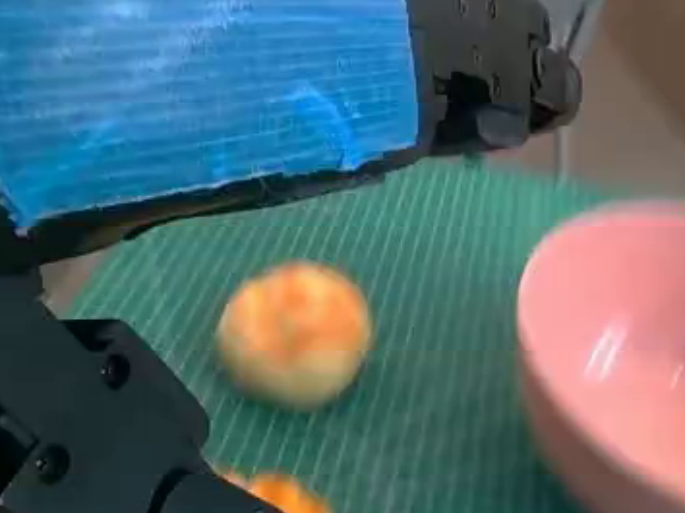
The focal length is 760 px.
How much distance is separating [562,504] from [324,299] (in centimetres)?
15.9

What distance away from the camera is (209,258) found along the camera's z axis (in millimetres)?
484

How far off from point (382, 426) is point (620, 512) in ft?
0.466

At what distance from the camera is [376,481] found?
370mm

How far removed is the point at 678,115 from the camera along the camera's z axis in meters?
2.040

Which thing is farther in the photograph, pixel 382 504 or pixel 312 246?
pixel 312 246

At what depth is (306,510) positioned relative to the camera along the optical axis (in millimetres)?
308

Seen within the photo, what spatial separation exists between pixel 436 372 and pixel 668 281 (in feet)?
0.452

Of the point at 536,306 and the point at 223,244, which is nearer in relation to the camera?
the point at 536,306

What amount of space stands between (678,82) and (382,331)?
2077 mm

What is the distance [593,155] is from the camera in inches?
73.00

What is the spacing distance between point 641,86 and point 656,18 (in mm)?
546

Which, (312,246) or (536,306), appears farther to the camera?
(312,246)

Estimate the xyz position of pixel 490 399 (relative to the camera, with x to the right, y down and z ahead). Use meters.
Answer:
(0.082, 0.080, 0.413)

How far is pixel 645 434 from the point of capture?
14.91 inches

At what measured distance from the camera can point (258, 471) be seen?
371 millimetres

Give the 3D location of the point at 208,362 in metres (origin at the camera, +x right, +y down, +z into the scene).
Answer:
(-0.072, 0.058, 0.420)

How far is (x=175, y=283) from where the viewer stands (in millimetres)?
465

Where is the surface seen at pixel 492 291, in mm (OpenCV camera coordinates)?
(96, 22, 479)

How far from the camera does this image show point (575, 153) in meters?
1.855

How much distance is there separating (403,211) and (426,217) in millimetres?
17
